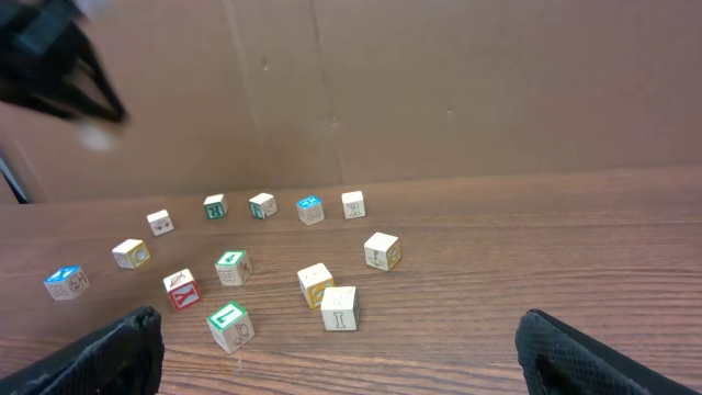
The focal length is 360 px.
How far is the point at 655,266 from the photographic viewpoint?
350 mm

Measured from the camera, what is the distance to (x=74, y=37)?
30.0cm

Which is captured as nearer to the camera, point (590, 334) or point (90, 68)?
point (590, 334)

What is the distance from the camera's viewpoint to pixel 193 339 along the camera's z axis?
1.178 ft

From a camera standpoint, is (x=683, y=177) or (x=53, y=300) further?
(x=683, y=177)

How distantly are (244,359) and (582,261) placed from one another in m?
0.355

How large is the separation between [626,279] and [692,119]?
13.18 inches

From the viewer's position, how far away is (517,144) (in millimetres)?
568

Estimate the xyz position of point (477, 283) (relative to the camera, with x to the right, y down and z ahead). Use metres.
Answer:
(0.134, 0.091, 0.367)

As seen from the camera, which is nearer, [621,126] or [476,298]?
[476,298]

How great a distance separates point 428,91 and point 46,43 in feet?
1.521

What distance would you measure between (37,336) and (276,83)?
0.468 m

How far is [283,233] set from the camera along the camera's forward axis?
527 mm

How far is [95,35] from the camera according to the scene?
64.3 centimetres

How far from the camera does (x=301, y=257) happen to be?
462mm

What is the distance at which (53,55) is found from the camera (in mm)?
287

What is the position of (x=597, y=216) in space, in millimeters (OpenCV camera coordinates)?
(311, 26, 441)

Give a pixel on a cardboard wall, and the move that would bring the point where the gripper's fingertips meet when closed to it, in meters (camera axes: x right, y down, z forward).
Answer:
(439, 88), offset (0.143, -0.203, 0.461)
